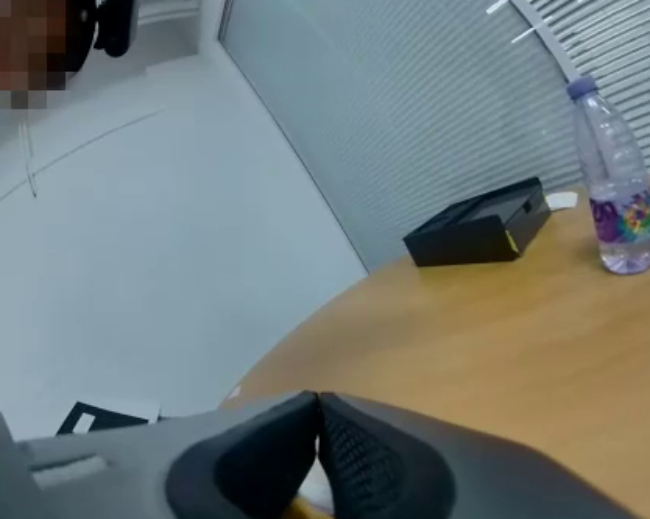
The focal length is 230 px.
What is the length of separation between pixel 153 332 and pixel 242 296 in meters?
0.503

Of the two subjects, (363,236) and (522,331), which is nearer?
(522,331)

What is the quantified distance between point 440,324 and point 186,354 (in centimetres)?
120.4

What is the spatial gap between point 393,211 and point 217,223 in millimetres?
925

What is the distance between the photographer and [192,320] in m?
1.084

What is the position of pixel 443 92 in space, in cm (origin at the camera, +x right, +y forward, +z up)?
(36.4, 60.3, 51.6)

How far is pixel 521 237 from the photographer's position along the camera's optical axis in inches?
12.89

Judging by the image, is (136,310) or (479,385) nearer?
(479,385)

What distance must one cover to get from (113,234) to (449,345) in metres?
1.500

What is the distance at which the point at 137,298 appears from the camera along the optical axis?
99.3cm

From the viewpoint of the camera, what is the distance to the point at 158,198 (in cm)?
112.9

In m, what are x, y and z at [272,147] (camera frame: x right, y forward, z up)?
(-0.341, 1.439, 0.735)

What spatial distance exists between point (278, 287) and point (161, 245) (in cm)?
67.9

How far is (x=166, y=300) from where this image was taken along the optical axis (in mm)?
1050

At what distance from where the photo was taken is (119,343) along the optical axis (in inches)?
35.63

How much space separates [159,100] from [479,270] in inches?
77.49

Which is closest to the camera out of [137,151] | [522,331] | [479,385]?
[479,385]

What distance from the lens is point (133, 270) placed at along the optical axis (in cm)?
100.9

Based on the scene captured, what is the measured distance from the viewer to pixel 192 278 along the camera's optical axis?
1.126 meters

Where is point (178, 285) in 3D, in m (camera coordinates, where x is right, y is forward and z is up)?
(-0.760, 1.090, -0.131)

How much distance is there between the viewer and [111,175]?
3.396 ft

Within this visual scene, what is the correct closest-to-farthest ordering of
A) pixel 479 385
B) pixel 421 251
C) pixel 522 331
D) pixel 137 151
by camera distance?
pixel 479 385, pixel 522 331, pixel 421 251, pixel 137 151

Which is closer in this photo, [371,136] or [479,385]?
[479,385]
